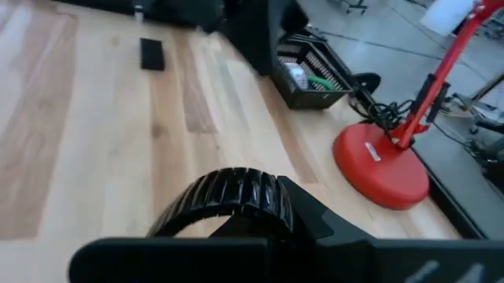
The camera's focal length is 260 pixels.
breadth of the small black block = 3.1 cm
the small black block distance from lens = 39.3 cm
